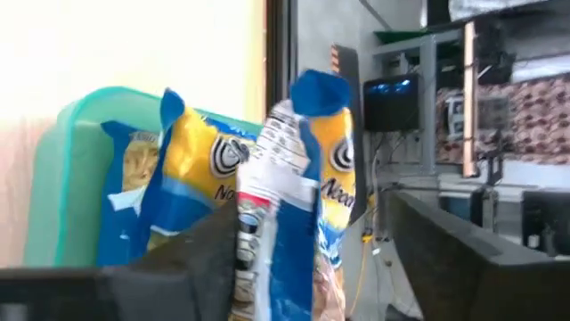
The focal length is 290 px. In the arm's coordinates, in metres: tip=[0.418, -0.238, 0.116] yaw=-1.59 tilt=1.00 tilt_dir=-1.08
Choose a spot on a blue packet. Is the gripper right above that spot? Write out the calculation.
Blue packet: at (298, 152)
Going straight down, the gripper lands at: (312, 209)
Gap right in the image ≈ -0.013 m
Gap up in the image ≈ 0.020 m
Image right, in the arm's axes = (cos(yaw), sin(yaw)) = (cos(-1.59), sin(-1.59)) = (-0.019, -1.000)
Image up, in the arm's axes = (-sin(yaw), cos(yaw)) = (1.000, -0.019)
Move = gap right · image right + gap up · image up = -0.013 · (-0.019, -1.000) + 0.020 · (1.000, -0.019) = (0.020, 0.013) m
Goal = tip + move = (0.418, -0.238) + (0.020, 0.013) = (0.438, -0.225) m
Length of the move = √(0.020² + 0.013²) = 0.024 m
Lined up (within 0.02 m)? 0.024 ≥ 0.02, so no
